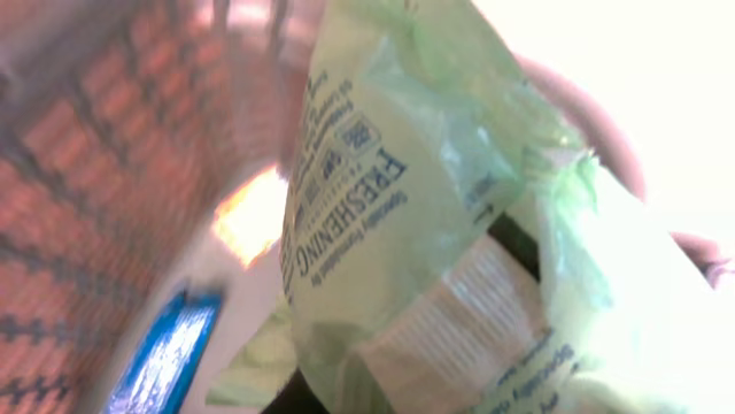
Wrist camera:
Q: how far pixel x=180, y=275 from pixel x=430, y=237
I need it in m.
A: 0.349 meters
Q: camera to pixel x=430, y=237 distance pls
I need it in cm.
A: 6.5 centimeters
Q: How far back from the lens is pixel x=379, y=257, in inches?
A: 2.6 inches
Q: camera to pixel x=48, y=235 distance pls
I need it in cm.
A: 20.1 centimeters
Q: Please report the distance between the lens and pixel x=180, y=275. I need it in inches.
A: 13.9 inches
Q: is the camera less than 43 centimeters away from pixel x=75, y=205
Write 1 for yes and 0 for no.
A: 1
